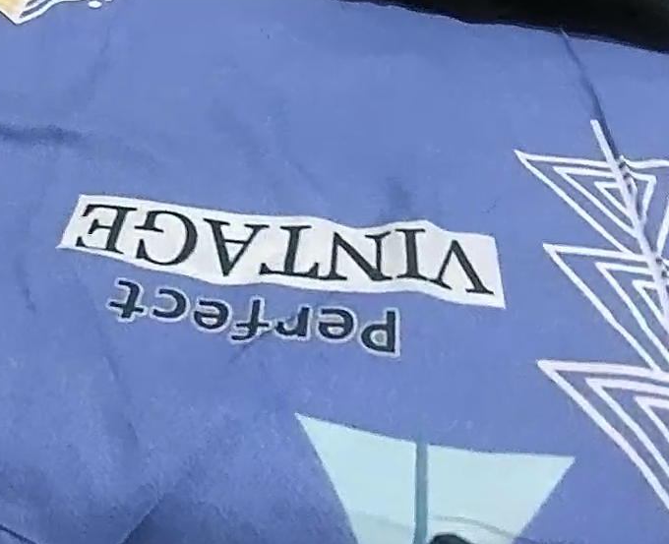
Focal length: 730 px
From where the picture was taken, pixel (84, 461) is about 19.9 centimeters away.
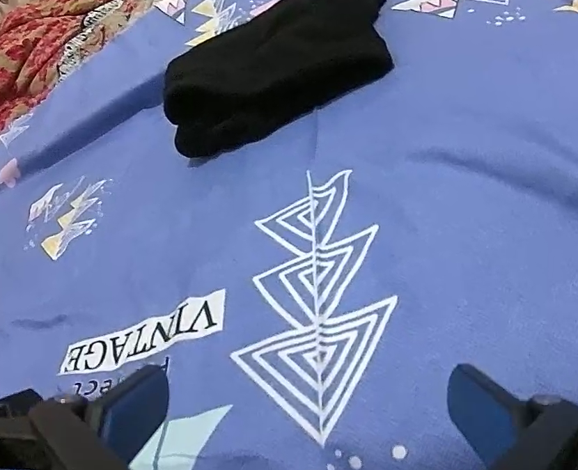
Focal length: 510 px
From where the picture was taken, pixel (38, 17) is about 114.6 centimeters away.
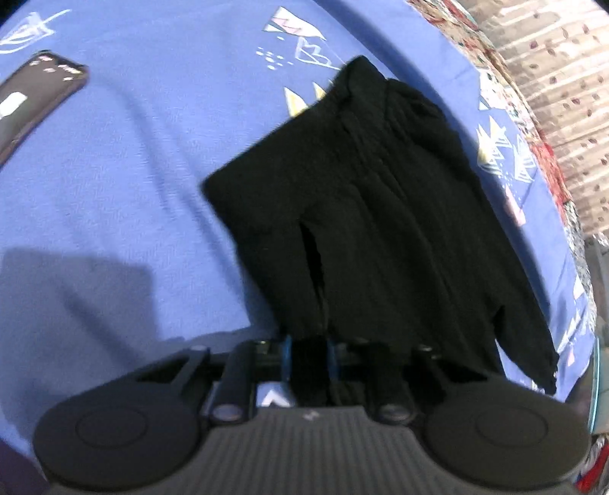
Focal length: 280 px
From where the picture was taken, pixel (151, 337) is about 11.2 centimeters away.
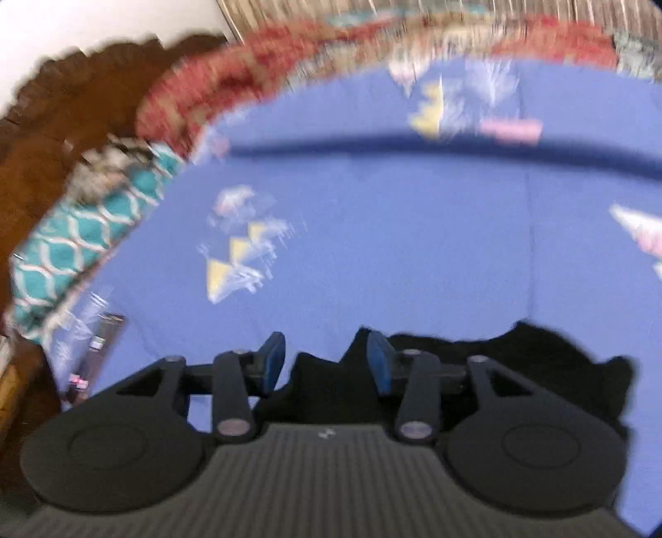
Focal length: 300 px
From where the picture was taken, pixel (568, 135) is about 27.7 centimeters away.
